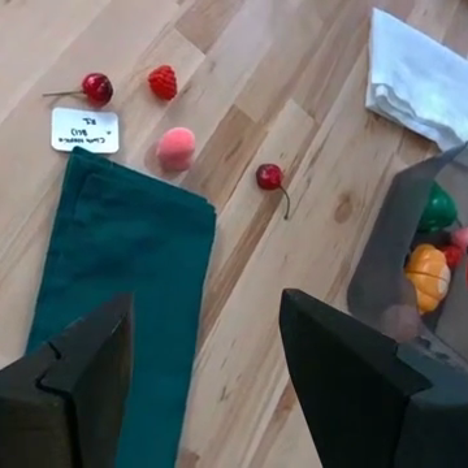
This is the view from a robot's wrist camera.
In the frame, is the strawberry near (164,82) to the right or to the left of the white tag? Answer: Right.
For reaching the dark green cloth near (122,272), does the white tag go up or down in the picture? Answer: Down.
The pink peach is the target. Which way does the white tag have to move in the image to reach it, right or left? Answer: Right.
